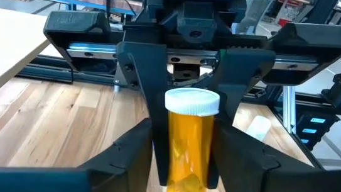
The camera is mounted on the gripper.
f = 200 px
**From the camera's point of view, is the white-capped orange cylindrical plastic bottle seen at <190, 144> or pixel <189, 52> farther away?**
pixel <189, 52>

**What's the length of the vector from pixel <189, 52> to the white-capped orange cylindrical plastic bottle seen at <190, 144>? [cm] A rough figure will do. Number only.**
8

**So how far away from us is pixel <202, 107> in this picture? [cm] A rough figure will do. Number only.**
9

